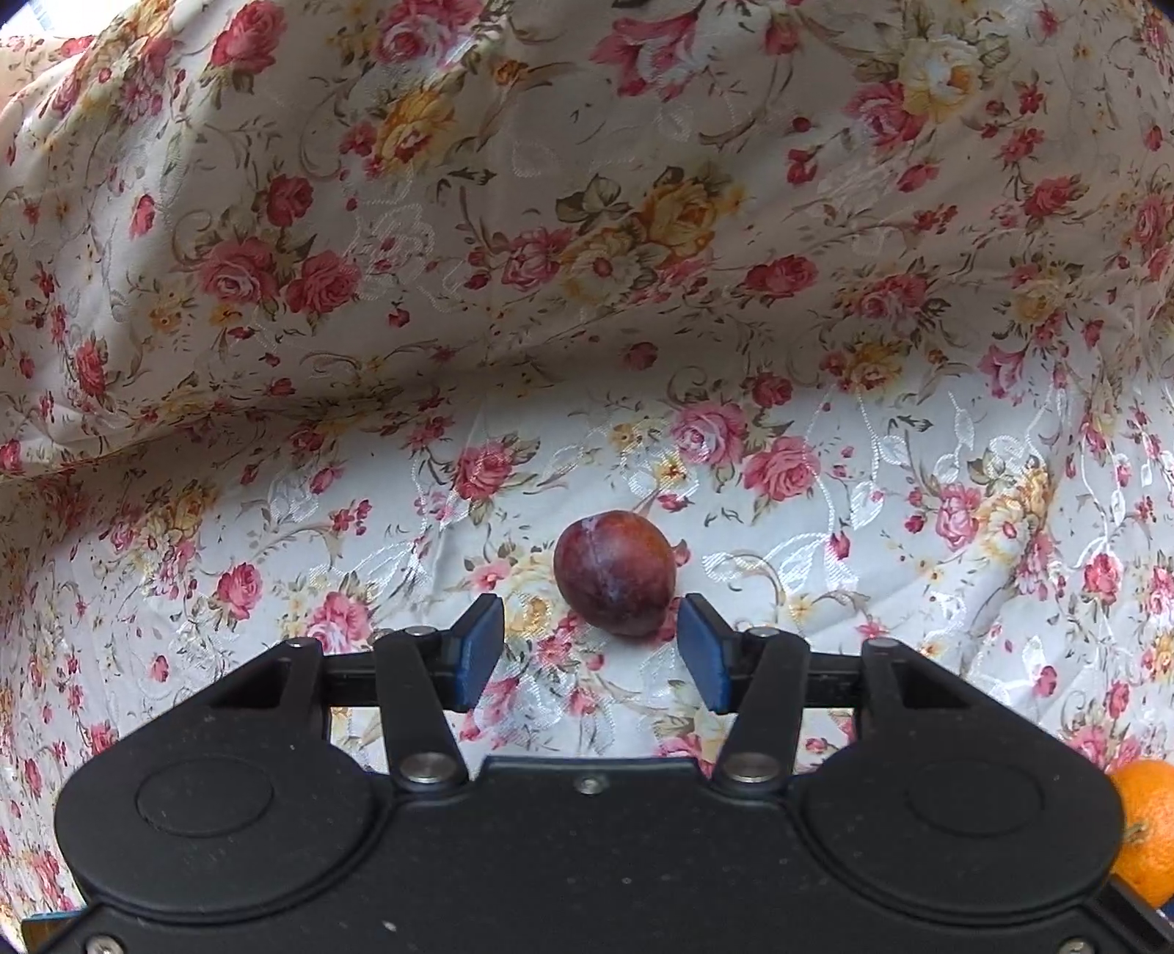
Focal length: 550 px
<question>When the floral cloth located at [881, 514] is moved to the dark red plum, does it go right or left in the photo?</question>
<answer>left</answer>
<question>Is a finger opening of 2.7 cm too small for the dark red plum?</question>
<answer>yep</answer>
